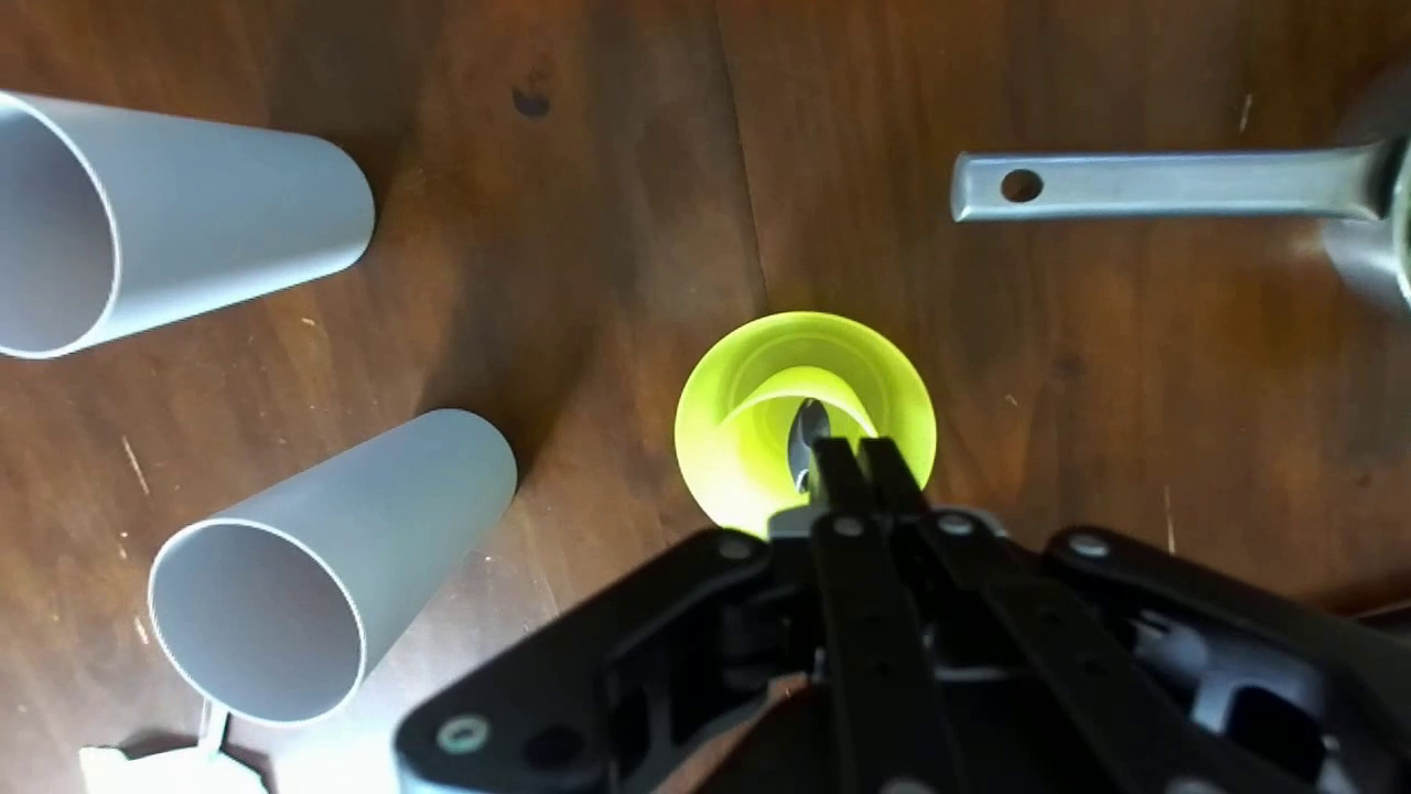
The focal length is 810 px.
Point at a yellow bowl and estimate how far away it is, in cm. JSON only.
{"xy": [887, 379], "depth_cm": 37.0}
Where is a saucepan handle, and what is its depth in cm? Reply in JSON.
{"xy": [1169, 186], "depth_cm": 27.6}
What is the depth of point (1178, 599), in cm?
10.7
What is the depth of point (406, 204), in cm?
42.0
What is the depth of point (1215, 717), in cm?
10.3
